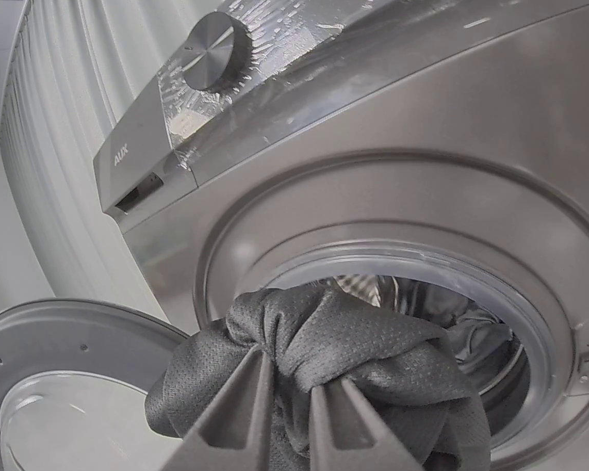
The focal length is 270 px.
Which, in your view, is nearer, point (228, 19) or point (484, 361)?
point (228, 19)

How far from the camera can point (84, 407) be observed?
248 millimetres

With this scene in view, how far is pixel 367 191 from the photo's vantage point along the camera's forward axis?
0.176m

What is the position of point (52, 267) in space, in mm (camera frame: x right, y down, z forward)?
(-2345, 379, 2040)

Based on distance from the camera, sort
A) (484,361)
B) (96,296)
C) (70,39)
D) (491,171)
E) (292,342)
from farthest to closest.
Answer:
(96,296) > (70,39) > (484,361) > (491,171) > (292,342)

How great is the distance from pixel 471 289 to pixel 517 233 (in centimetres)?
4.9

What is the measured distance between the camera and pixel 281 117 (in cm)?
17.0

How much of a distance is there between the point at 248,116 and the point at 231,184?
0.194 ft

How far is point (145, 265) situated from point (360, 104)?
1.129ft

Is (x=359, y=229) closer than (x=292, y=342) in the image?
No

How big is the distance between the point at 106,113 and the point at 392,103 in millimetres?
1331

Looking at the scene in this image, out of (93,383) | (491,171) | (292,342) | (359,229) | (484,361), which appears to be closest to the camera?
(292,342)

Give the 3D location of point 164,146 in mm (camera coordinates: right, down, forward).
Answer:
(-121, -81, 223)

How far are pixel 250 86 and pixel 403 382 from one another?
0.591 ft

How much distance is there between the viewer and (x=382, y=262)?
191 mm

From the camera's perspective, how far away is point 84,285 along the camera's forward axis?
177.3 cm

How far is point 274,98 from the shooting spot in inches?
6.47

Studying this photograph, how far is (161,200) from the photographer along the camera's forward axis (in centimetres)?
26.9

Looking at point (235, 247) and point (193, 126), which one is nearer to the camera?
point (193, 126)

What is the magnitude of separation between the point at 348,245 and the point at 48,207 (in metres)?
2.563

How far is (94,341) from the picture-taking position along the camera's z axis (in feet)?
0.847

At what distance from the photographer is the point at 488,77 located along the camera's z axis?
0.110 metres

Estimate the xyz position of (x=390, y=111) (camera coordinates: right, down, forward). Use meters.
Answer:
(0.057, -0.071, 0.141)
